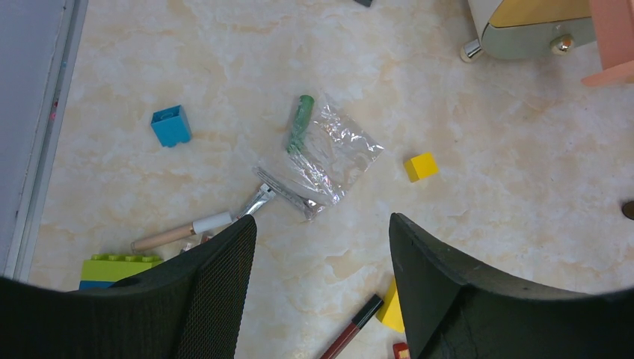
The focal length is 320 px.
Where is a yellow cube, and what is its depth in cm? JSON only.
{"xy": [421, 167], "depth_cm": 35.8}
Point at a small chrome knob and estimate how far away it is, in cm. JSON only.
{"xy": [562, 45], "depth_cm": 35.7}
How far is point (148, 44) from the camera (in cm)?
38.0
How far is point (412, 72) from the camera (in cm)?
40.3
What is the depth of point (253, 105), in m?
0.379
